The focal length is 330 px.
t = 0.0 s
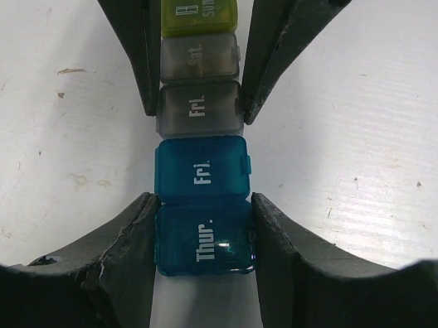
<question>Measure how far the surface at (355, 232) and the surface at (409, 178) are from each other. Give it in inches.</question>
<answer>It comes to 1.5 in.</answer>
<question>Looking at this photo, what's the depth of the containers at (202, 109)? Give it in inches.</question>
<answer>5.6 in, roughly.</answer>
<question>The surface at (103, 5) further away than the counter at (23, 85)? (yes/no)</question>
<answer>no</answer>
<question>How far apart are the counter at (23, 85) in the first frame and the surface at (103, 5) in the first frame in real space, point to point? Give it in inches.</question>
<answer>4.6 in or so.</answer>
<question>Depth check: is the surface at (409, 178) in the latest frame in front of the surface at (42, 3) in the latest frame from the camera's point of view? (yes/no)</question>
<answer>yes</answer>
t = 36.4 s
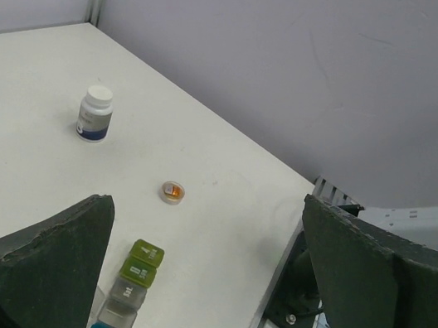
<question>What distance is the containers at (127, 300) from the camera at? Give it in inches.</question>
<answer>It's 14.4 in away.</answer>
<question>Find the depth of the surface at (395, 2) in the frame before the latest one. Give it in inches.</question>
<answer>7.7 in from the camera.</answer>
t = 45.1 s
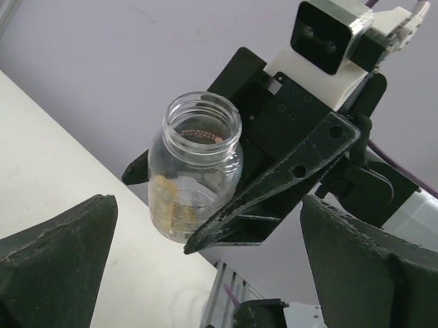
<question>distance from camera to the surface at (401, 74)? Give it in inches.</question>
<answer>Estimated at 23.0 in.</answer>
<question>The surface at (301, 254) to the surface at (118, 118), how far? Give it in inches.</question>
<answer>Around 19.3 in.</answer>
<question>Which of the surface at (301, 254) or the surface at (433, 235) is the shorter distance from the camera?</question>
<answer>The surface at (433, 235), I think.</answer>
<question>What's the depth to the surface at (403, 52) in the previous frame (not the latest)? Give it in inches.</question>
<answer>It's roughly 23.4 in from the lens.</answer>
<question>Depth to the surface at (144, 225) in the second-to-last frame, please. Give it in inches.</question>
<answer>Estimated at 18.5 in.</answer>
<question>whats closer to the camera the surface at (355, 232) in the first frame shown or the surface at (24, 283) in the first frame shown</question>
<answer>Should be the surface at (24, 283) in the first frame shown.</answer>
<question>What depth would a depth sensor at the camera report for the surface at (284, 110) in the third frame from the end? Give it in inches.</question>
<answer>It's roughly 6.8 in from the lens.</answer>
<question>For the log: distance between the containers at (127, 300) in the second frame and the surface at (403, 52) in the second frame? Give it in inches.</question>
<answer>About 24.0 in, straight-line.</answer>
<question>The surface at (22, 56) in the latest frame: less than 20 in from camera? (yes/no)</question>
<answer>no</answer>
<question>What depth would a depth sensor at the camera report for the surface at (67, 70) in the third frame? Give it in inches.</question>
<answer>It's roughly 27.4 in from the lens.</answer>
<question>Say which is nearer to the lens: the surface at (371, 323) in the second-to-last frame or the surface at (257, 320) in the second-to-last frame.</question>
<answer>The surface at (371, 323) in the second-to-last frame is nearer the lens.</answer>
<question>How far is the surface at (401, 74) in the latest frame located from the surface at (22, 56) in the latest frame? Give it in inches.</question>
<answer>It's about 30.6 in.</answer>
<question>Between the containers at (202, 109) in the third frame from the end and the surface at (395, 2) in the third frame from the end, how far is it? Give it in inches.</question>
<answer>About 5.7 in.</answer>
